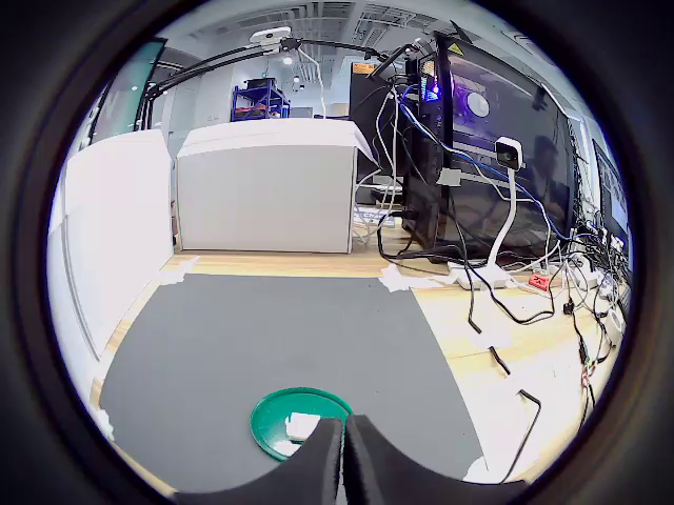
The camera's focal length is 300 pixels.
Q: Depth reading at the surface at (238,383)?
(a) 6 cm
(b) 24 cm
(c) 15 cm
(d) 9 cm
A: b
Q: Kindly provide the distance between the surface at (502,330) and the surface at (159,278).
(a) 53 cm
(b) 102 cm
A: a
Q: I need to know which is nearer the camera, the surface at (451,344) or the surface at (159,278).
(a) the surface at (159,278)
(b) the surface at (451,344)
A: b
